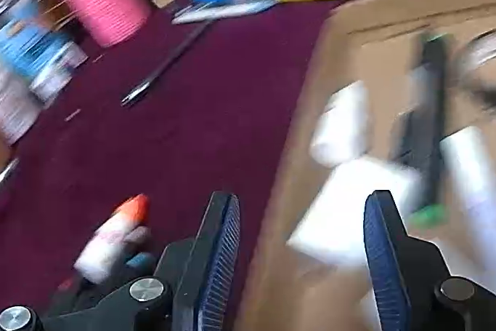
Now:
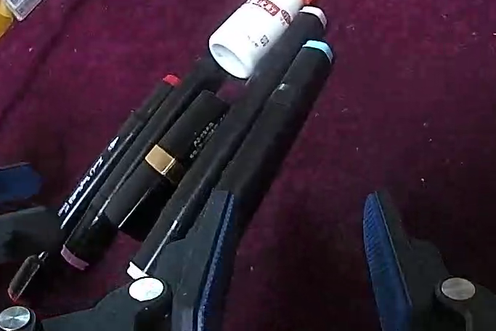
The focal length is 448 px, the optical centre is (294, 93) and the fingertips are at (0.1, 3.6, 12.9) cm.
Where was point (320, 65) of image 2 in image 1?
[144, 271]
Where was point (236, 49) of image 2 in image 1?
[94, 268]
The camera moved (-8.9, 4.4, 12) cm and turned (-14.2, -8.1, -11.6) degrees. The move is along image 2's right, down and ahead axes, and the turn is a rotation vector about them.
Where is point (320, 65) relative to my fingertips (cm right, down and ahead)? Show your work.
Match in image 1: (144, 271)
Lens distortion: too large to triangulate
Depth by eye: about 19.5 cm
Right of the camera = (x - centre x) * depth / focal length = (320 - 294) * 19.5 / 448 = 1.1 cm
Down from the camera = (y - centre y) * depth / focal length = (65 - 93) * 19.5 / 448 = -1.2 cm
From the fingertips = (right, down, depth) - fingertips = (1.1, -1.2, 19.5) - (0.1, 3.6, 12.9) = (1.0, -4.8, 6.6) cm
Between the fingers? no
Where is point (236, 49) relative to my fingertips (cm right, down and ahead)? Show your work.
Match in image 1: (94, 268)
Lens distortion: too large to triangulate
Depth by eye: about 20.1 cm
Right of the camera = (x - centre x) * depth / focal length = (236 - 294) * 20.1 / 448 = -2.6 cm
Down from the camera = (y - centre y) * depth / focal length = (49 - 93) * 20.1 / 448 = -2.0 cm
From the fingertips = (right, down, depth) - fingertips = (-2.6, -2.0, 20.1) - (0.1, 3.6, 12.9) = (-2.7, -5.6, 7.2) cm
Between the fingers? no
